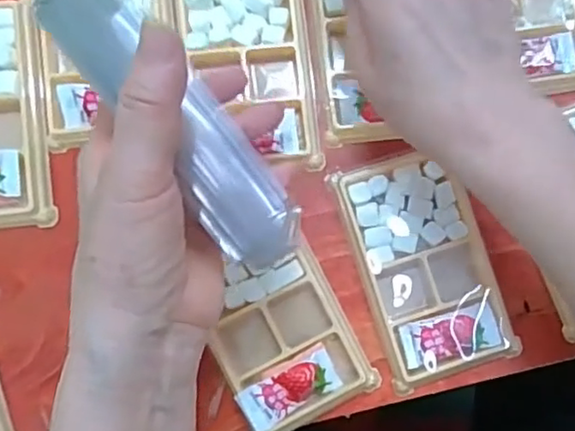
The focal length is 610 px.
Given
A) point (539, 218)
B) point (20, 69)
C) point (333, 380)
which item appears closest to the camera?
point (539, 218)

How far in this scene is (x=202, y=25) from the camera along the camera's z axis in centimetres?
38.7

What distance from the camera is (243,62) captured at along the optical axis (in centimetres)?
38.0

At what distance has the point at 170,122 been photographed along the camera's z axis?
0.803ft

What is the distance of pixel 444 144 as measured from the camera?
0.280 meters

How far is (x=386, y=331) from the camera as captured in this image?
35.3cm

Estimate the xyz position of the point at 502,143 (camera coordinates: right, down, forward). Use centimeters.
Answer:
(9.9, -3.3, 26.8)

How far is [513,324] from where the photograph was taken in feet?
1.158

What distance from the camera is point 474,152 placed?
0.896 feet

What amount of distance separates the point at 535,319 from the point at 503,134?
0.465ft

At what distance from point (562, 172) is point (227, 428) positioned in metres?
0.238

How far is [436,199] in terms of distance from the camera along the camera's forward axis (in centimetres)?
35.9

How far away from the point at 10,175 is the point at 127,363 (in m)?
0.177

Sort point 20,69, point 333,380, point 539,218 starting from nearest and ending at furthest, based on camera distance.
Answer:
point 539,218 → point 333,380 → point 20,69

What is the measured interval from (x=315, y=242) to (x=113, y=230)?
154 millimetres

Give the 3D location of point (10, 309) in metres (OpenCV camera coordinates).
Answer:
(-0.158, 0.057, 0.388)

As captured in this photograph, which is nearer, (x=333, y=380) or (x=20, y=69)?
(x=333, y=380)

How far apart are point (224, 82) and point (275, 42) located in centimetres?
5.6

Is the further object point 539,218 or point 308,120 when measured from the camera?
point 308,120

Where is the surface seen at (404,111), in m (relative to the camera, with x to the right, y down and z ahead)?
(0.057, -0.049, 0.287)

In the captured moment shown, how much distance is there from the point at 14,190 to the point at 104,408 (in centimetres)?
17.9

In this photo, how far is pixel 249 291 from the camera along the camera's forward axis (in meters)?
0.363
